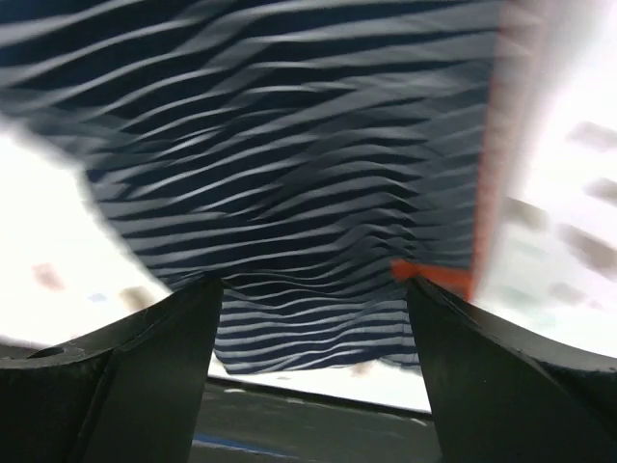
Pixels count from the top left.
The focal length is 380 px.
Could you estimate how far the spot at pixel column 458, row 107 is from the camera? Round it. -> 0.11 m
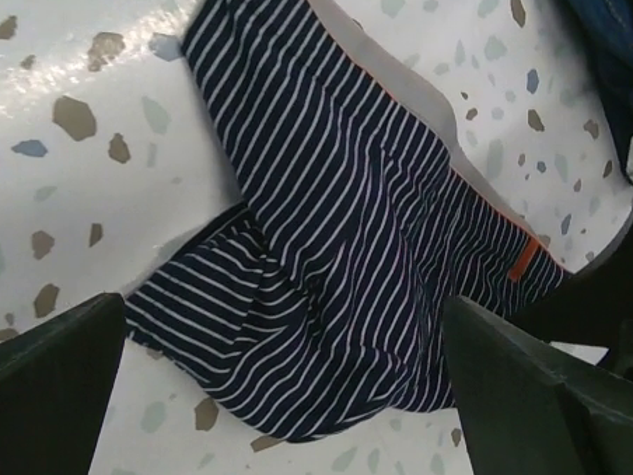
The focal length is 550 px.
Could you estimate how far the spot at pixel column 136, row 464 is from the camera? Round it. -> 0.24 m
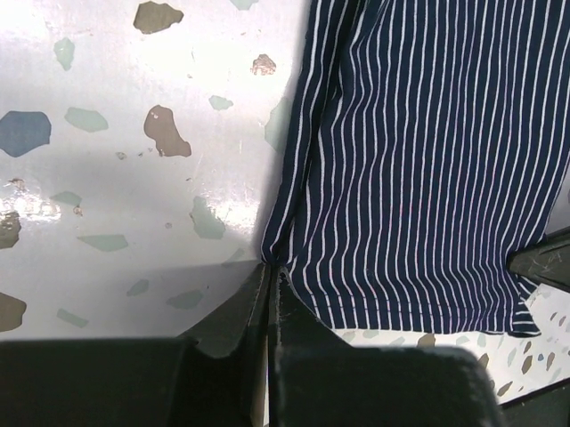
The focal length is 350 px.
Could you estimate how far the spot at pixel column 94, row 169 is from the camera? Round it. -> 0.11 m
